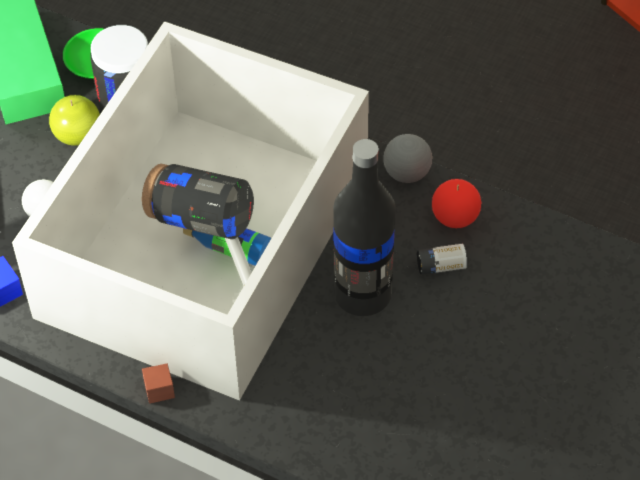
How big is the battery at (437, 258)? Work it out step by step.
Physical size ≈ 6.3 cm
Opposite edges: (417, 262), (465, 255)
Apparent size = √((465 - 417)² + (262 - 255)²) = 49 px
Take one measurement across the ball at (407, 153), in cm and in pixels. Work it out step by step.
Physical size ≈ 6.5 cm
Opposite edges: (407, 134), (407, 182)
Apparent size = 182 - 134 = 48 px
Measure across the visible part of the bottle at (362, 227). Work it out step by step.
Physical size ≈ 7.4 cm
Opposite edges: (334, 227), (394, 227)
Apparent size = 394 - 334 = 60 px
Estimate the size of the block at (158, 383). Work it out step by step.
Physical size ≈ 4.4 cm
Opposite edges: (154, 366), (162, 400)
Apparent size = √((162 - 154)² + (400 - 366)²) = 35 px
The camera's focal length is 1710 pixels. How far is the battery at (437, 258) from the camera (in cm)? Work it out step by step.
Distance from the camera = focal length · physical size / apparent size = 1710 · 6.3 / 49 = 219.9 cm
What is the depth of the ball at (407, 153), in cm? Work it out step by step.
Distance from the camera = focal length · physical size / apparent size = 1710 · 6.5 / 48 = 231.6 cm
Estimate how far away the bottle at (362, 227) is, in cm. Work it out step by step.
Distance from the camera = focal length · physical size / apparent size = 1710 · 7.4 / 60 = 210.9 cm
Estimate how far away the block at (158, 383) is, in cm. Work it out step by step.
Distance from the camera = focal length · physical size / apparent size = 1710 · 4.4 / 35 = 215.0 cm
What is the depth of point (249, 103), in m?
2.339
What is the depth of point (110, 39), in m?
2.330
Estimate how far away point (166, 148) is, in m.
2.389
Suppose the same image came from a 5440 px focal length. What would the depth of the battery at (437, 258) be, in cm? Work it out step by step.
Distance from the camera = focal length · physical size / apparent size = 5440 · 6.3 / 49 = 699.4 cm
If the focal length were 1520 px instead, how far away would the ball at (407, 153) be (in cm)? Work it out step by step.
Distance from the camera = focal length · physical size / apparent size = 1520 · 6.5 / 48 = 205.8 cm
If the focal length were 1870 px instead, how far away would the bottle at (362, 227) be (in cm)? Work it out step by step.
Distance from the camera = focal length · physical size / apparent size = 1870 · 7.4 / 60 = 230.6 cm
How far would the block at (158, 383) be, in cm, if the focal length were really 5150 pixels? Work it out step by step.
Distance from the camera = focal length · physical size / apparent size = 5150 · 4.4 / 35 = 647.4 cm
